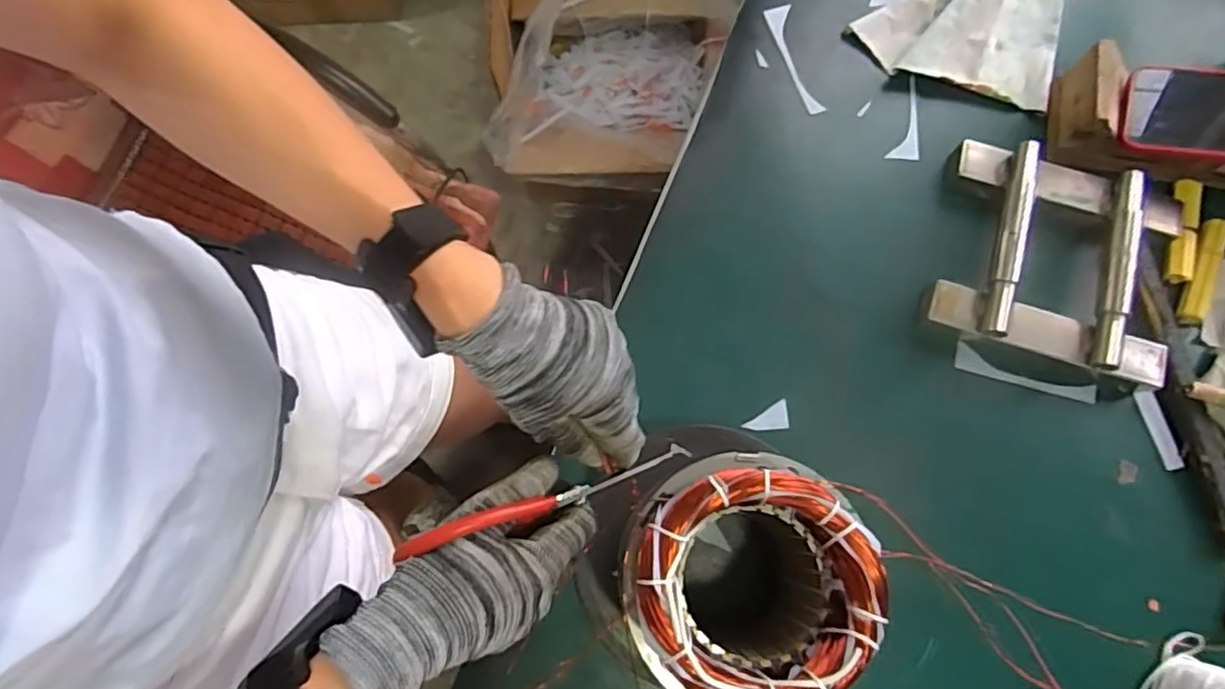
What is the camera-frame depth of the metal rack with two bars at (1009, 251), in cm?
57.4
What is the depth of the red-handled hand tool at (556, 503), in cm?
36.7
